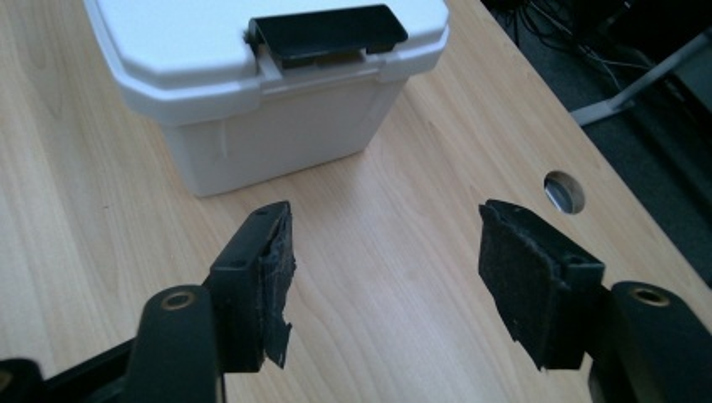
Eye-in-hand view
Q: Depth reading at the surface at (481, 113)?
A: 38.4 cm from the camera.
Q: Depth reading at the surface at (368, 220)?
A: 30.2 cm from the camera.
Q: Depth reading at the surface at (227, 49)?
A: 16.5 cm from the camera.
Q: Depth reading at the surface at (590, 242)?
A: 35.3 cm from the camera.
Q: Depth reading at the surface at (497, 281)?
A: 9.1 cm from the camera.
Q: Depth reading at the surface at (76, 56)?
A: 29.3 cm from the camera.
